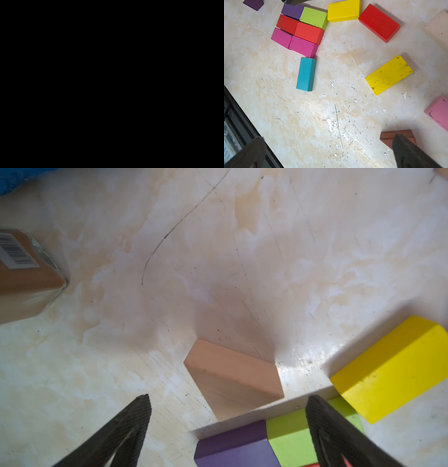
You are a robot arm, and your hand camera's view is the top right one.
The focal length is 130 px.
[request] From the wrist camera view, how far is the brown triangle at (x=387, y=135) from the fingertips?
A: 65 millimeters B: 133 millimeters
[reply] B
